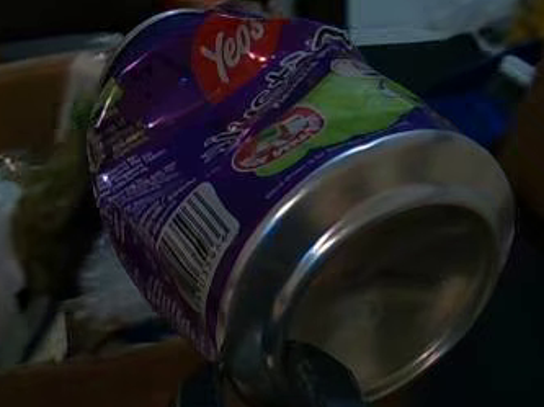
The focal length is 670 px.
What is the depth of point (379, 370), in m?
0.133
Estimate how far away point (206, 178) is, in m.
0.123
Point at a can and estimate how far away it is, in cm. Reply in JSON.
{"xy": [286, 196], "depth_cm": 10.3}
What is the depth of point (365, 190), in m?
0.103
